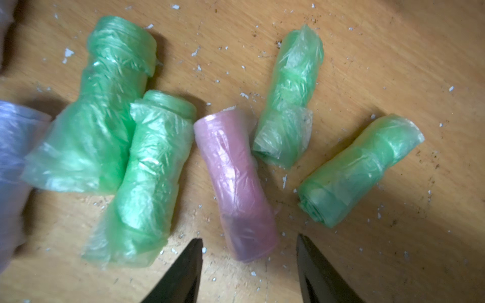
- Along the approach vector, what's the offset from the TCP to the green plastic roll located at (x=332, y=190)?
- 4.3cm.
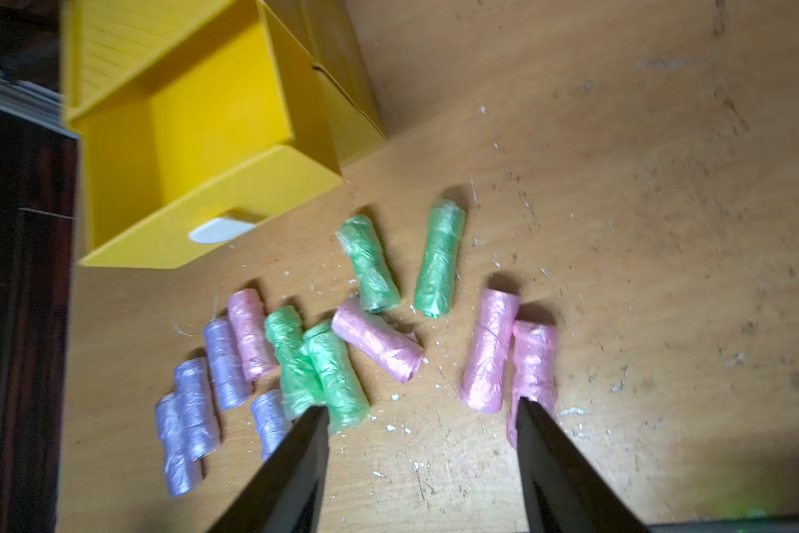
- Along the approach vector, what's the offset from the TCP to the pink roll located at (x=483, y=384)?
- 15.4cm.
